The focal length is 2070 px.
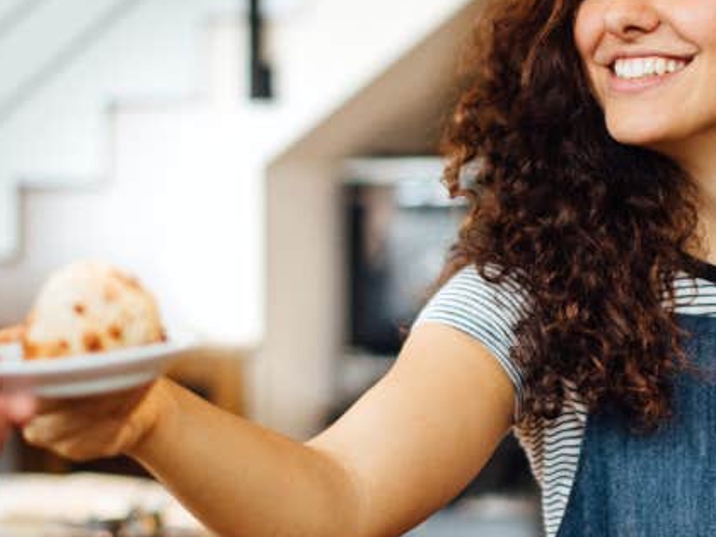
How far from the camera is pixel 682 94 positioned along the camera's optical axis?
189 cm

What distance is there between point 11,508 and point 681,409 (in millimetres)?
2812

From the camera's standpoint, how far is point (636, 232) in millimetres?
1921

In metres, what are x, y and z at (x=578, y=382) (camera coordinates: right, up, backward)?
(0.20, -0.10, -1.82)

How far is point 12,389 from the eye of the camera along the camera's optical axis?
123cm

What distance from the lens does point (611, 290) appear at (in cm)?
187

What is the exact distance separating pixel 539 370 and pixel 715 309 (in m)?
0.18

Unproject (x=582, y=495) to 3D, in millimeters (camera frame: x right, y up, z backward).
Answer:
(203, -205, -1866)

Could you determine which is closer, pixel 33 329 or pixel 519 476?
pixel 33 329

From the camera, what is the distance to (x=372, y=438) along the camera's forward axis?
1.76m

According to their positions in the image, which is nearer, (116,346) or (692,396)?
(116,346)

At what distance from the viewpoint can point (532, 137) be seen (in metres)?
2.04

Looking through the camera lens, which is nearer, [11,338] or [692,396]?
[11,338]

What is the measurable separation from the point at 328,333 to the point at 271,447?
4.51 metres

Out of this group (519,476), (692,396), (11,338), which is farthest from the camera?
(519,476)

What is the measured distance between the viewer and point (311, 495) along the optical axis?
5.48ft

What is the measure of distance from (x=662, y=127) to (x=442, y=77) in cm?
396

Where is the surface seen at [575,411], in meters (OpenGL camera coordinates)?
(0.20, -0.13, -1.86)

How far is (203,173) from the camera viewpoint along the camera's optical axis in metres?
5.88

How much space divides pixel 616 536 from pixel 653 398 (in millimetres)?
130

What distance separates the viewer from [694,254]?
1.94 m

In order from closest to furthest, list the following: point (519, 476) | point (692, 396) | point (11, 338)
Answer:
1. point (11, 338)
2. point (692, 396)
3. point (519, 476)

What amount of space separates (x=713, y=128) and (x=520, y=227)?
203 millimetres
